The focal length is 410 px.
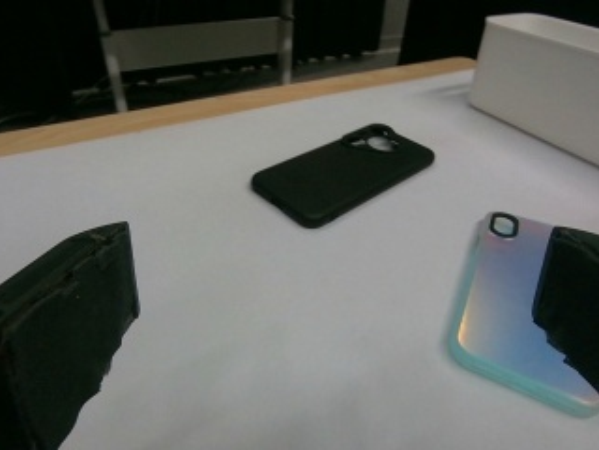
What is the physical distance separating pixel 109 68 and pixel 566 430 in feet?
5.663

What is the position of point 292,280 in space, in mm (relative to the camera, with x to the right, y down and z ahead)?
(-4, 34, 254)

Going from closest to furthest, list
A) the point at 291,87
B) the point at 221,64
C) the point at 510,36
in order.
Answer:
the point at 510,36 → the point at 291,87 → the point at 221,64

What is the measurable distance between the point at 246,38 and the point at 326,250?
172.7cm

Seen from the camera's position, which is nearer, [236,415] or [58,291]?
[58,291]

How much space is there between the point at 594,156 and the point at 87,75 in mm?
1966

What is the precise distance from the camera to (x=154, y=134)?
0.391 meters

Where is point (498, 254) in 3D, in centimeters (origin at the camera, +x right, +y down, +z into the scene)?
(13.8, 2.0, 28.1)

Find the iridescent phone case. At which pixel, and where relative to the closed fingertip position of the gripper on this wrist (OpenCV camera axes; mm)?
(511, 306), offset (118, 41, 128)

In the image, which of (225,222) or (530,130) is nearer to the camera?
(225,222)

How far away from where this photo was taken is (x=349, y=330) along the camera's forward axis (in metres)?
0.227

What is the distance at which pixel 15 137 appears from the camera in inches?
15.96

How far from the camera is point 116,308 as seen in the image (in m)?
0.078

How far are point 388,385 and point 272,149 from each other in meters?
0.244

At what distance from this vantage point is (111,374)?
0.197 metres

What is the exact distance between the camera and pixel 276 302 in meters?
0.239

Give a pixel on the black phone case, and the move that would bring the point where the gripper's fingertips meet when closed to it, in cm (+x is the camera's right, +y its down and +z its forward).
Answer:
[345,173], offset (2.9, -5.0, 22.4)

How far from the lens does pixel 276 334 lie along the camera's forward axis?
0.222 meters

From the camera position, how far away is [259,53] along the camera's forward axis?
1.843 metres
